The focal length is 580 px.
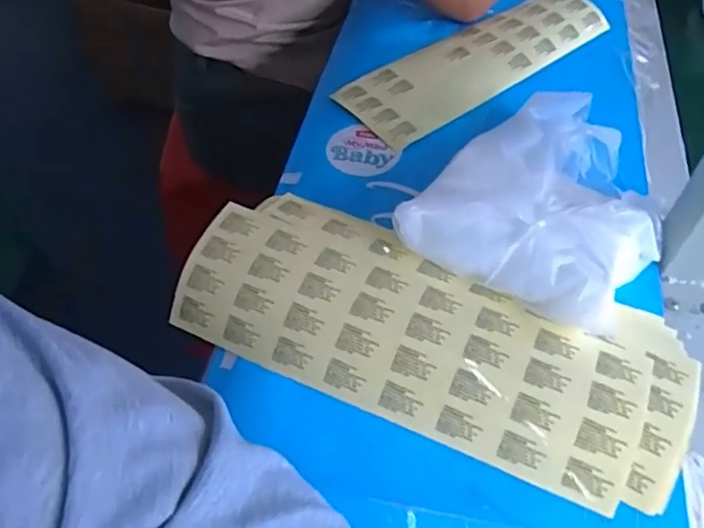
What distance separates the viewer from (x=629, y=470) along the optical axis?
31.2 cm

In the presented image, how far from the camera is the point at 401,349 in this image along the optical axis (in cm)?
35.0

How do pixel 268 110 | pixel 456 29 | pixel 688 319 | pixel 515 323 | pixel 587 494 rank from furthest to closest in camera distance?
1. pixel 268 110
2. pixel 456 29
3. pixel 688 319
4. pixel 515 323
5. pixel 587 494

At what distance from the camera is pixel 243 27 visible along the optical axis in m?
0.66

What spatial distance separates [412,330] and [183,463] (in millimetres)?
164

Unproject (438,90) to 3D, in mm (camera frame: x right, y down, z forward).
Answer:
(80, -160, 528)

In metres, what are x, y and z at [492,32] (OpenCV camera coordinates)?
(0.144, -0.236, 0.580)

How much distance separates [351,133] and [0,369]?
0.36 m

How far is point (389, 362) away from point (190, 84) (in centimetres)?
54.8

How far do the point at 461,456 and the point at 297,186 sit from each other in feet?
0.80

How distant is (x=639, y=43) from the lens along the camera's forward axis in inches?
23.39

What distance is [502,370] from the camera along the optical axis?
1.110ft

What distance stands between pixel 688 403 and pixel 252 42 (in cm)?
57.3

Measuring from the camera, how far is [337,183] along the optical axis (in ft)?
1.55

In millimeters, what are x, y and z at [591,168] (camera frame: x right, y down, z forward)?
(191, -76, 451)

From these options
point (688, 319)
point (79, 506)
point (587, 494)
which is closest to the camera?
point (79, 506)

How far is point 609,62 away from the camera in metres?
0.56

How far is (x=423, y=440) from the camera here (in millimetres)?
342

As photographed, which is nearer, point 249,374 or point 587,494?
point 587,494

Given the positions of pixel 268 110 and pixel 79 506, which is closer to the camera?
pixel 79 506

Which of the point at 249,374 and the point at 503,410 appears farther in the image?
the point at 249,374

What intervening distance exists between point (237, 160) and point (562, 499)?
0.67m

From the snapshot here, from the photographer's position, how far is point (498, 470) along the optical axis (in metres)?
0.33
